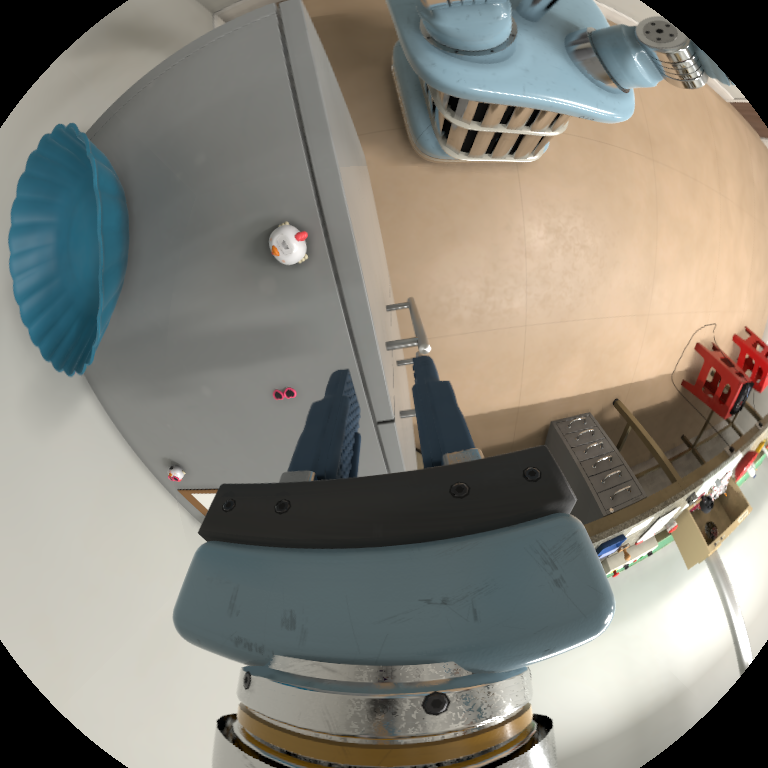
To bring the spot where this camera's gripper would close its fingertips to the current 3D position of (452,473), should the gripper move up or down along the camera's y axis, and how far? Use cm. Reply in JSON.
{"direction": "down", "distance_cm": 2.1}

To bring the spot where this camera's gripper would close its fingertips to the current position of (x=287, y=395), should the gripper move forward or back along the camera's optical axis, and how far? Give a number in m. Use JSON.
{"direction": "forward", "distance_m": 0.083}

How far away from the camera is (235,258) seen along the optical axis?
0.173 metres

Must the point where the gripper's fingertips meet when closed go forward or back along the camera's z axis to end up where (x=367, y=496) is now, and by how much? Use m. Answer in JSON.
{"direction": "back", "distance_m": 0.092}

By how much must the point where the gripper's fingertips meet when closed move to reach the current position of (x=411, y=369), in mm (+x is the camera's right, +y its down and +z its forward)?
(114, -61, 996)

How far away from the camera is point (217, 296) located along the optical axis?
0.617 feet

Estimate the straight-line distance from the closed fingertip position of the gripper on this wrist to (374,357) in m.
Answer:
0.072

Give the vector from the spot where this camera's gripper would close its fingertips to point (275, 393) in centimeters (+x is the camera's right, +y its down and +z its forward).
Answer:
(-9.8, 0.8, 8.4)

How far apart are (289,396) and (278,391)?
0.036ft

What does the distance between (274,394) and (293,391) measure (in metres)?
0.020

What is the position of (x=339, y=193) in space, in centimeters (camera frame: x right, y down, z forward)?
(-2.9, -12.6, 15.3)

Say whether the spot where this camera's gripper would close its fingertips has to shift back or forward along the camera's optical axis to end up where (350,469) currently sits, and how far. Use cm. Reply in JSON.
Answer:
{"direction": "back", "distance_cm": 3.9}

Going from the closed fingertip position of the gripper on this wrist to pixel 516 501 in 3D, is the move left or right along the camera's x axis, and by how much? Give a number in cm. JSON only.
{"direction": "right", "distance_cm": 2.8}

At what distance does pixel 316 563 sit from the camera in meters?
0.047

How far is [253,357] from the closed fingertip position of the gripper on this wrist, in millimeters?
132

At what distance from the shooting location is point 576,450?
1.109 meters

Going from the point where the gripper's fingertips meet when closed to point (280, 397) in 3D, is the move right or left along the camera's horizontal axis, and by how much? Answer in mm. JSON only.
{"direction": "left", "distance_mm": 94}

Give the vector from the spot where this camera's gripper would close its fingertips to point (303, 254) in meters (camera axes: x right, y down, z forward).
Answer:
(-0.053, -0.085, 0.009)

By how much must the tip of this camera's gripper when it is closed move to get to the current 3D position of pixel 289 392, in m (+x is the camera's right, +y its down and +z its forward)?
(-0.084, 0.007, 0.082)
